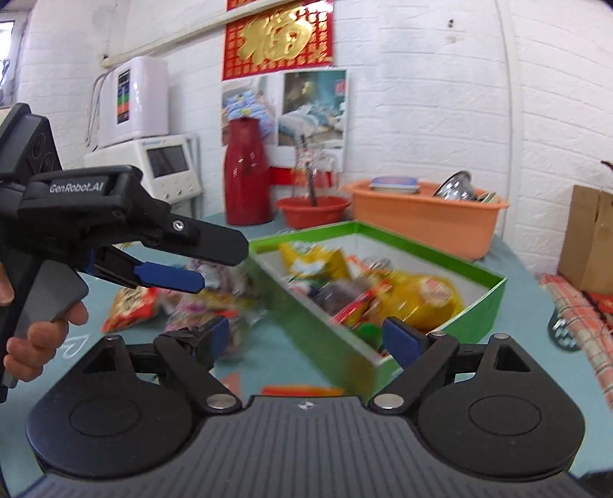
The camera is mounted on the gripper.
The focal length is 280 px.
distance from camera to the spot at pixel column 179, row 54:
790 mm.
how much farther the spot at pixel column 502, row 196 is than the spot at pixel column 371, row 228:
154 mm.
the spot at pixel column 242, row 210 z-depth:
740 mm.
